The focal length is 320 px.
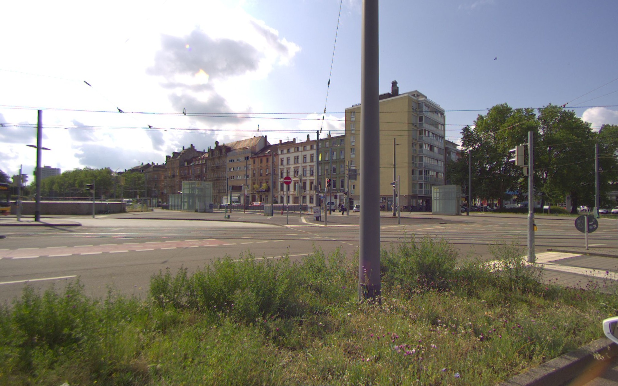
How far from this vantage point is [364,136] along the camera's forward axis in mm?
70726

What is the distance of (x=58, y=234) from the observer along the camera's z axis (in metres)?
13.5

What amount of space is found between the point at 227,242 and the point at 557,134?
2554 inches

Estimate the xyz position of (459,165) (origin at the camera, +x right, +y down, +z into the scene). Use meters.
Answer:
(28.48, -5.56, 60.95)

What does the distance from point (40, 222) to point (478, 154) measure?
6378cm

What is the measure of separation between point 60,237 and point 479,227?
2111cm

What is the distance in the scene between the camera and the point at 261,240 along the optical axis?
1208 cm

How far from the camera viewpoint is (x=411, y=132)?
214 ft

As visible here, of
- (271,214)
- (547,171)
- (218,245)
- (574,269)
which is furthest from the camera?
(547,171)

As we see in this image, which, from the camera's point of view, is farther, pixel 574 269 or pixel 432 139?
pixel 432 139

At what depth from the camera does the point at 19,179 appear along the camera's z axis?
2244cm

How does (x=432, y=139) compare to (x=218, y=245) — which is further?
(x=432, y=139)

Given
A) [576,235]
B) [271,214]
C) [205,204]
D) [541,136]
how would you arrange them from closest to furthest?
[576,235] → [271,214] → [205,204] → [541,136]

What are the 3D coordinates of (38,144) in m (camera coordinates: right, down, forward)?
(-18.02, -3.22, 20.90)

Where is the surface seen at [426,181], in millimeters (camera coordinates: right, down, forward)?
(24614, -2864, 67496)

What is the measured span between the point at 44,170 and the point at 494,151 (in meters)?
63.7

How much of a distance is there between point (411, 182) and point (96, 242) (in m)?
63.5

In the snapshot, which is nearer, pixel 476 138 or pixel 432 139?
pixel 476 138

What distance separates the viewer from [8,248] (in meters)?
9.16

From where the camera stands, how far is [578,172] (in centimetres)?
5921

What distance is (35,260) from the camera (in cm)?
774

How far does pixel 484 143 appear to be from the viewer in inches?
2399

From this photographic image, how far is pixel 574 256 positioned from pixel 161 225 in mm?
19204
